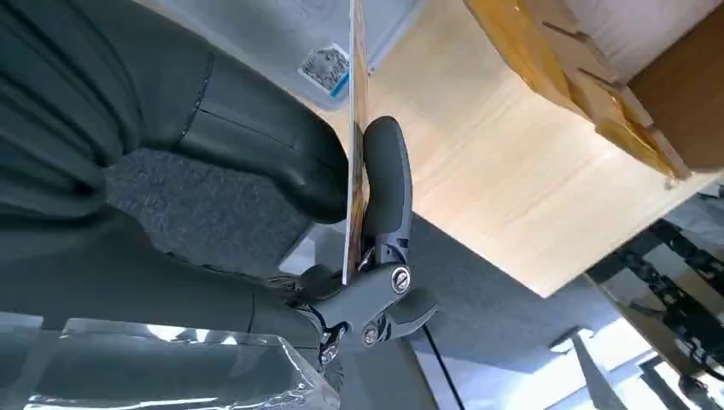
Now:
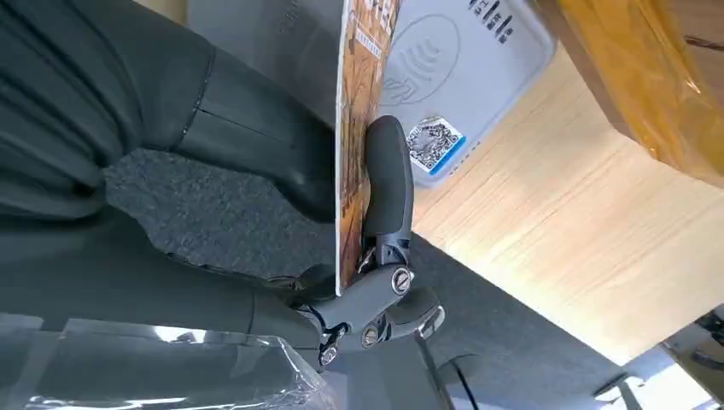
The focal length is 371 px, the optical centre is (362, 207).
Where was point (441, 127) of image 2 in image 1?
[335, 52]
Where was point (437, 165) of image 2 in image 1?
[337, 87]
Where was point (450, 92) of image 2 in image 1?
[339, 20]
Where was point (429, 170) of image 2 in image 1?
[329, 92]
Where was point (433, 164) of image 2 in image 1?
[333, 86]
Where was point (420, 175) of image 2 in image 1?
[322, 96]
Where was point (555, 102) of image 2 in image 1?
[452, 40]
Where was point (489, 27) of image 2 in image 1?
out of view
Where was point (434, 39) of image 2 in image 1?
out of view
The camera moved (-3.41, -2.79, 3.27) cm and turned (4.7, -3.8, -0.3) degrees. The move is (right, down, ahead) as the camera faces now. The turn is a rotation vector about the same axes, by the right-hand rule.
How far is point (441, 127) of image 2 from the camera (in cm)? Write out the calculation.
In image 1: (335, 52)
Lens distortion: small
Without the rotation = (335, 52) rotated by (-4.7, 3.8, 0.3) degrees = (361, 87)
Shift in x = 361 - 441 = -80 px
Pixels from centre = 361 - 362 = -1 px
Depth = (focal length * move right - pixels from centre * move ahead) / shift = (371 * (-3.41) - (-1) * 3.27) / (-80) = (-1265.11 - (-3.27)) / (-80) = -1261.84 / (-80) = 15.8 cm
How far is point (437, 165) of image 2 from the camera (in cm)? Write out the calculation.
In image 1: (337, 87)
Lens distortion: small
Without the rotation = (337, 87) rotated by (-4.7, 3.8, 0.3) degrees = (362, 120)
Shift in x = 362 - 437 = -75 px
Pixels from centre = 362 - 362 = 0 px
Depth = (focal length * move right - pixels from centre * move ahead) / shift = (371 * (-3.41) - 0 * 3.27) / (-75) = (-1265.11 - 0) / (-75) = -1265.11 / (-75) = 16.9 cm
